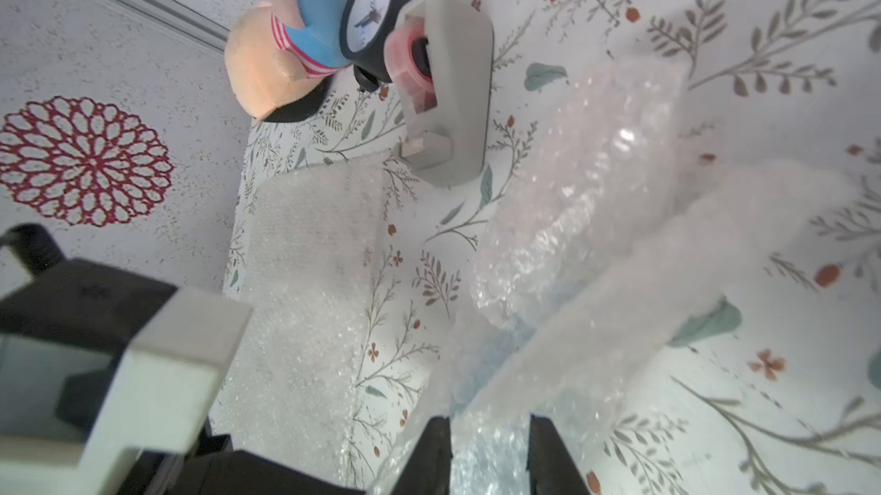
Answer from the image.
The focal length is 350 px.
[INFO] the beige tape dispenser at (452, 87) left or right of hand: left
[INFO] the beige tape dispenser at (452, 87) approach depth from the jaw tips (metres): 0.186
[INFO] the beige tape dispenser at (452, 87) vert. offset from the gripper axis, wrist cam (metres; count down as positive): -0.067
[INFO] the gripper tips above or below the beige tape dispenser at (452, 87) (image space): below
